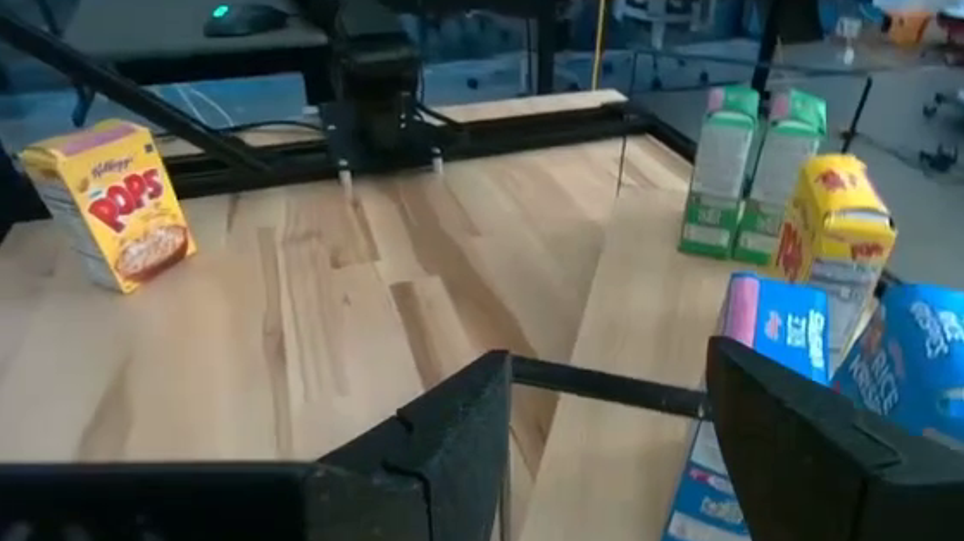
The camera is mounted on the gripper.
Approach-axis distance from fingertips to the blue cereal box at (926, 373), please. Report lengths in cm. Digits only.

8.1

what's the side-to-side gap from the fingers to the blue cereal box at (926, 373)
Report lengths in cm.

12.4 to the right

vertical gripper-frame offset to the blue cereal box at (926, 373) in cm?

5.3 down

